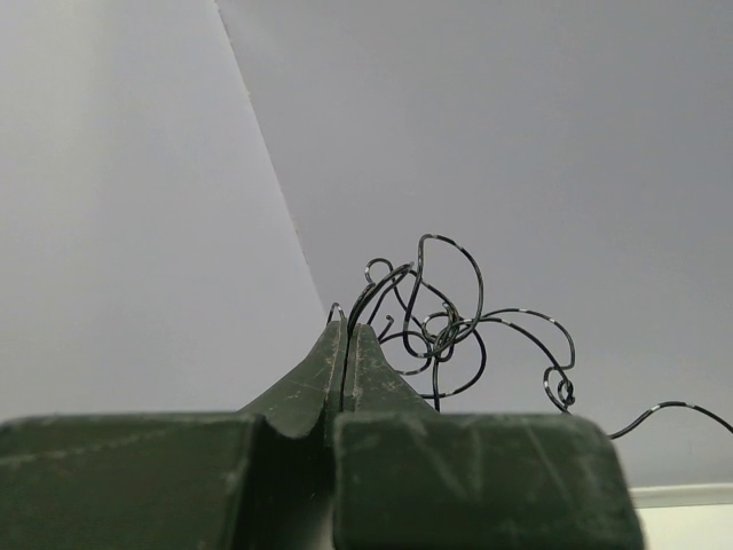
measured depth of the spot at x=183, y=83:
535 millimeters
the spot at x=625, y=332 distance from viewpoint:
656 millimeters
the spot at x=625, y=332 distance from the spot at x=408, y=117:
445 millimeters
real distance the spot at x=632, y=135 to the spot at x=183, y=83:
561 millimeters
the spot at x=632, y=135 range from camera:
563 millimeters
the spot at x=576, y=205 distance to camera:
609 millimeters
